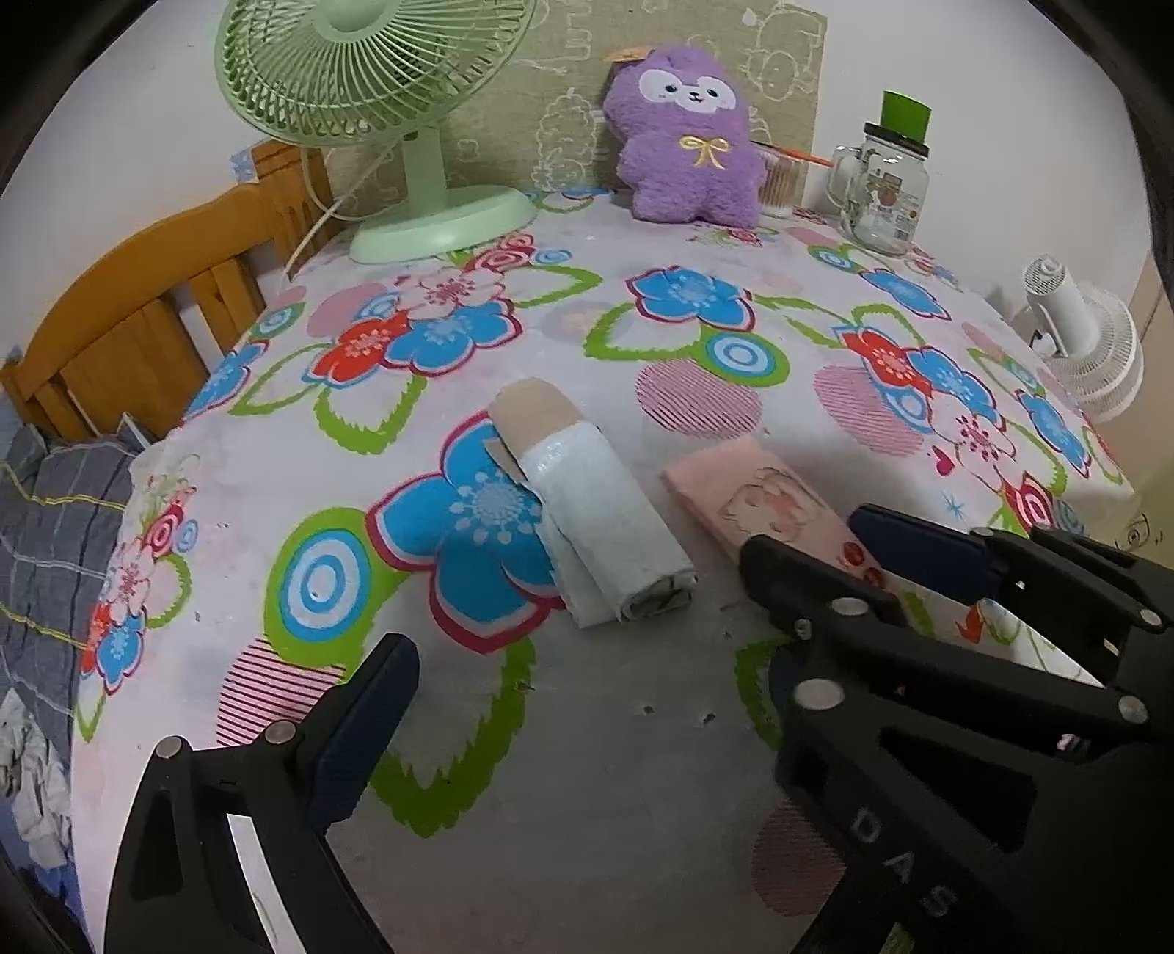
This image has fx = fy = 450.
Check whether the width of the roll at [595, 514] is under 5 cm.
yes
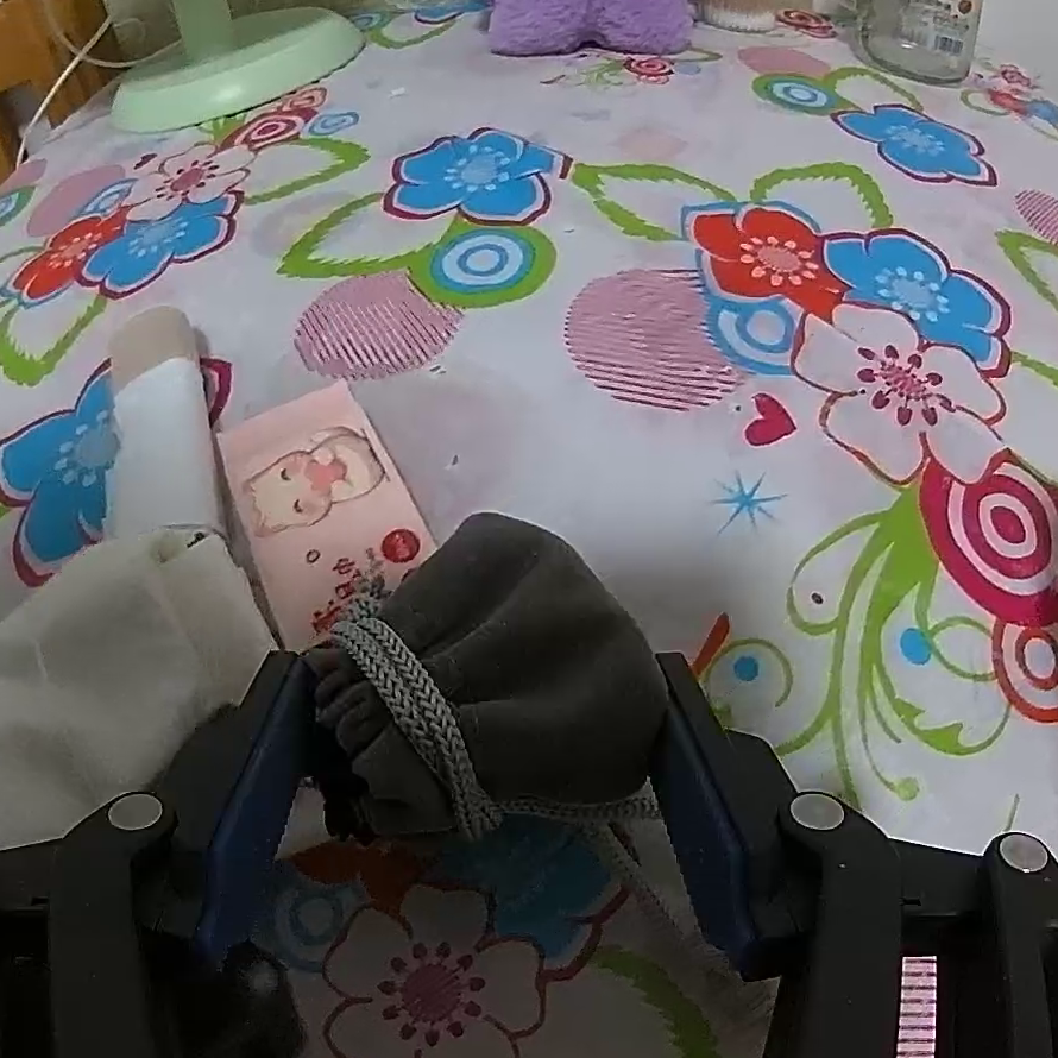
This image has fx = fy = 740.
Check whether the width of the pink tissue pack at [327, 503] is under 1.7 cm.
no
